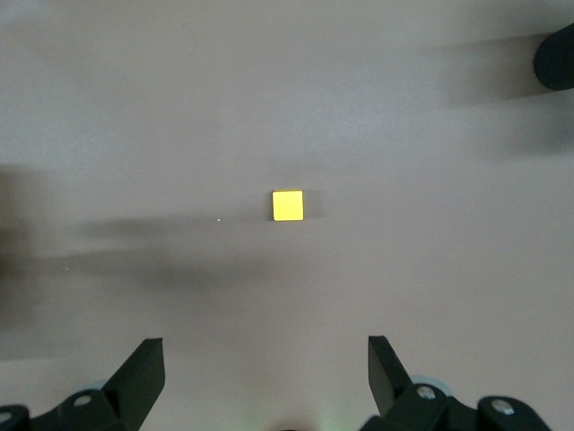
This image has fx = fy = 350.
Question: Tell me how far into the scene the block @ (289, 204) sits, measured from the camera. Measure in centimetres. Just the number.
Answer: 58.2

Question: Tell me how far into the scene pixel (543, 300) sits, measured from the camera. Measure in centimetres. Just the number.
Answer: 64.8

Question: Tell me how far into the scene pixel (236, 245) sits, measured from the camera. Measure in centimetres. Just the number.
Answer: 64.9

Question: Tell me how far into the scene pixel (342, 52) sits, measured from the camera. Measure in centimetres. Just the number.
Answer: 58.7

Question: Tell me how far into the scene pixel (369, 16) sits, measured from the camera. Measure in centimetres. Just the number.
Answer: 57.6

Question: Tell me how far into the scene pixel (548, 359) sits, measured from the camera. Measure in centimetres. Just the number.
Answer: 66.7

